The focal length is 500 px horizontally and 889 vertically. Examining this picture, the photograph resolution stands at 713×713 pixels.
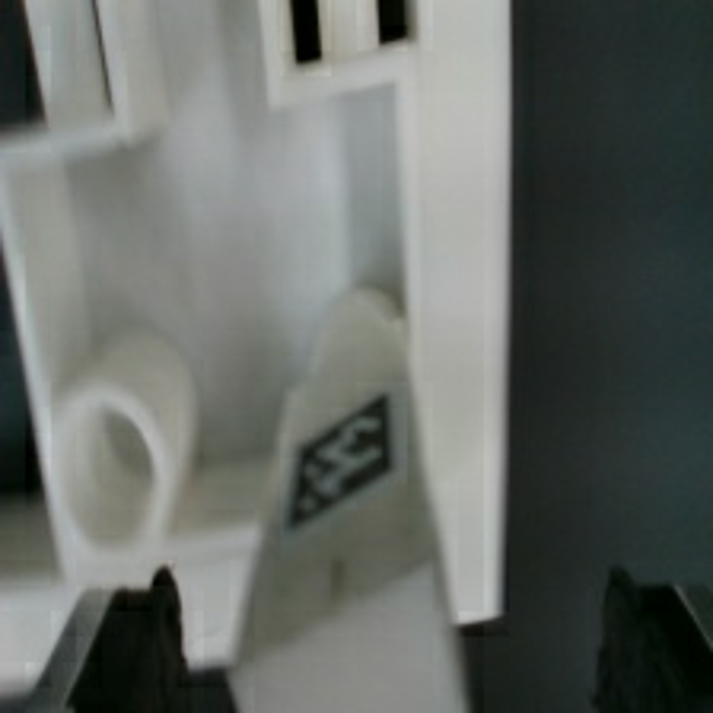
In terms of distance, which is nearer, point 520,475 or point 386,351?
point 386,351

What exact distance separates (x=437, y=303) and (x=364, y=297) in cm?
2.8

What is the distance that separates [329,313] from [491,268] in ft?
0.166

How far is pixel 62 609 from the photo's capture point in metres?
0.144

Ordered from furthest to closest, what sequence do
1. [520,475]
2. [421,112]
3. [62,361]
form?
[520,475]
[62,361]
[421,112]

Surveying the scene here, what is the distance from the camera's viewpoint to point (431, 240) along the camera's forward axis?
126mm

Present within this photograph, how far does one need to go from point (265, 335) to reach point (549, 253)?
0.294 ft

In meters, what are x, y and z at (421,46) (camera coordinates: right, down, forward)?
(0.014, -0.040, 0.117)

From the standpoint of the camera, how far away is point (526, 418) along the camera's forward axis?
0.552 ft

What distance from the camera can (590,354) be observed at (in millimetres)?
165

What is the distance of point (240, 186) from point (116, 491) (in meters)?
0.064

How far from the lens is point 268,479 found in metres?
0.157

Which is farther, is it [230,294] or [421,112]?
[230,294]

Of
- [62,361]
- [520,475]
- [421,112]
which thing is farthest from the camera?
[520,475]

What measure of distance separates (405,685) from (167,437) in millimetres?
88

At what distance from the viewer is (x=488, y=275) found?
5.02 inches

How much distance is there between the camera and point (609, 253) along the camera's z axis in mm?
158

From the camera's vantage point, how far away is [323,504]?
0.096 metres

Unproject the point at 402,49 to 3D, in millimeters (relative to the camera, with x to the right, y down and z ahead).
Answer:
(10, -40, 118)

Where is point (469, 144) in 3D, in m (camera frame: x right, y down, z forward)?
(0.026, -0.028, 0.122)

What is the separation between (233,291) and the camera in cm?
15.4

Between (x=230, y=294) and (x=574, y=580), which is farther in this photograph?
(x=574, y=580)

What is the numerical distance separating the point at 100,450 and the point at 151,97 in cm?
6.3
